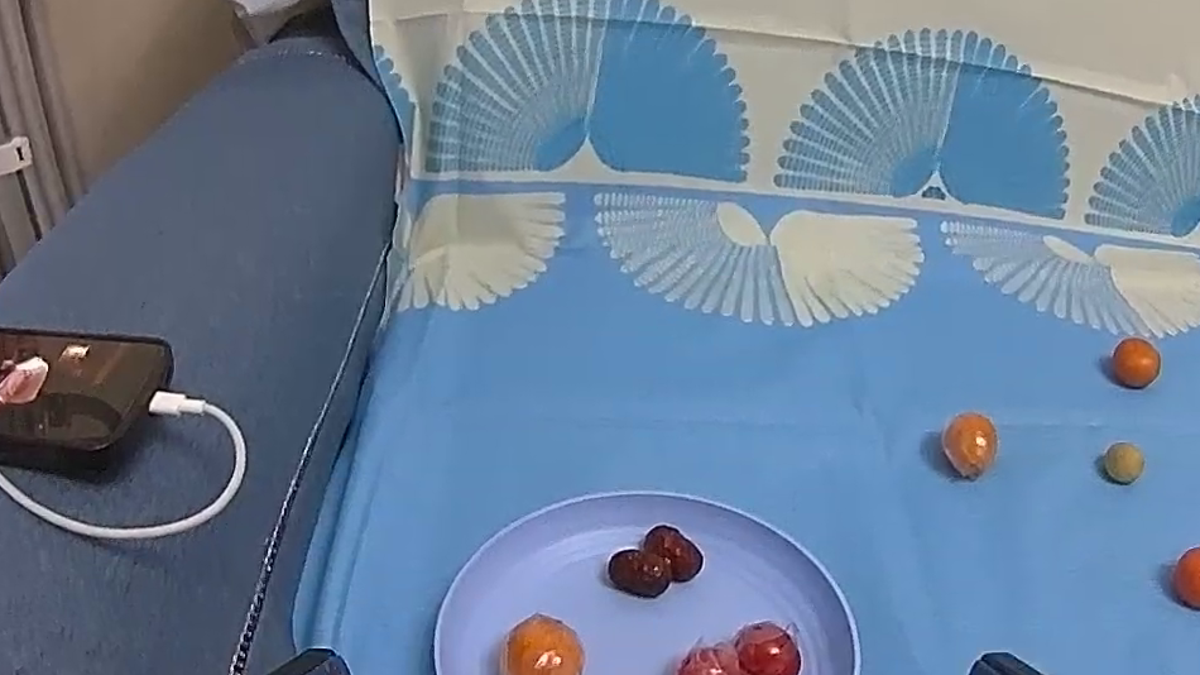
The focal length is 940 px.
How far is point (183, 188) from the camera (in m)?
0.513
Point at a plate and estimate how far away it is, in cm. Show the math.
Position in the image: (493, 601)
Edge pixels: (432, 659), (862, 659)
Apparent span = 862 − 432 = 430 px
Physical span ≈ 20.4 cm
Depth = focal length × physical span / apparent span = 940 × 20.4 / 430 = 44.6 cm
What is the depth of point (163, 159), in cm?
53.8
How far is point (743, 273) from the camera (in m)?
0.743
